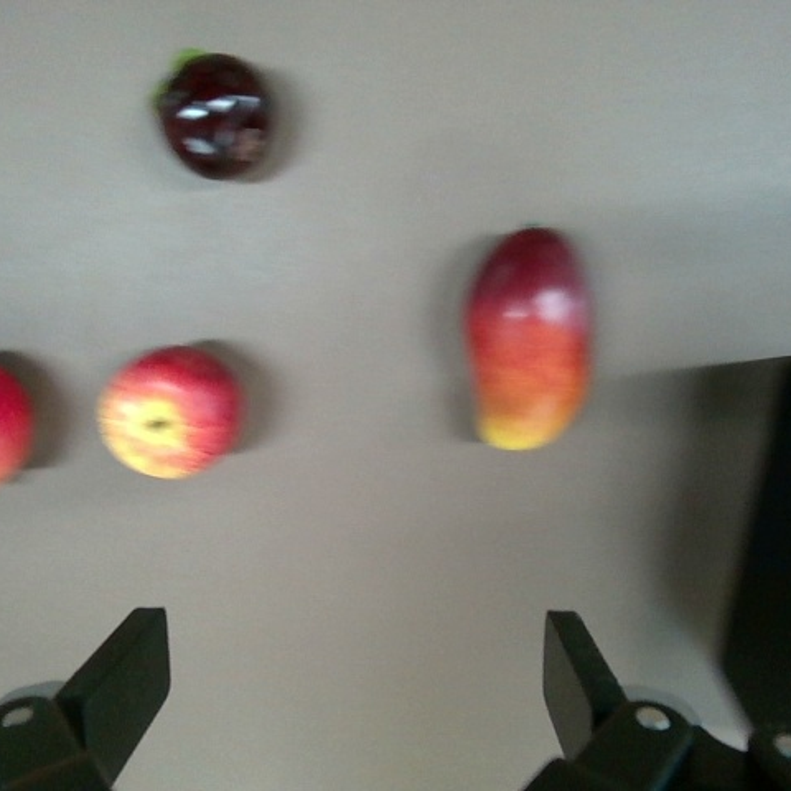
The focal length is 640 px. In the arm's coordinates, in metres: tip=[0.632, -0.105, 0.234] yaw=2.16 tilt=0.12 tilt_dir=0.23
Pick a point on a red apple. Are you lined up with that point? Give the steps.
Red apple: pixel (168, 411)
Where the gripper would land: (395, 424)
Offset right in the image ≈ -0.116 m
Offset up in the image ≈ 0.024 m
Image right, in the arm's axes = (cos(yaw), sin(yaw)) = (cos(2.16), sin(2.16)) = (-0.556, 0.831)
Image up, in the arm's axes = (-sin(yaw), cos(yaw)) = (-0.831, -0.556)
Move = offset right × image right + offset up × image up = -0.116 × (-0.556, 0.831) + 0.024 × (-0.831, -0.556) = (0.045, -0.110) m
Goal = tip + move = (0.632, -0.105) + (0.045, -0.110) = (0.677, -0.215) m
Length of the move = √(0.045² + (-0.110)²) = 0.119 m
Lined up (within 0.02 m)? 0.119 ≥ 0.02, so no
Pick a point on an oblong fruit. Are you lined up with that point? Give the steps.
Oblong fruit: pixel (528, 320)
Where the gripper would land: (395, 424)
Offset right in the image ≈ 0.072 m
Offset up in the image ≈ 0.068 m
Image right, in the arm's axes = (cos(yaw), sin(yaw)) = (cos(2.16), sin(2.16)) = (-0.556, 0.831)
Image up, in the arm's axes = (-sin(yaw), cos(yaw)) = (-0.831, -0.556)
Move = offset right × image right + offset up × image up = 0.072 × (-0.556, 0.831) + 0.068 × (-0.831, -0.556) = (-0.097, 0.022) m
Goal = tip + move = (0.632, -0.105) + (-0.097, 0.022) = (0.535, -0.083) m
Length of the move = √((-0.097)² + 0.022²) = 0.099 m
Lined up (within 0.02 m)? 0.099 ≥ 0.02, so no
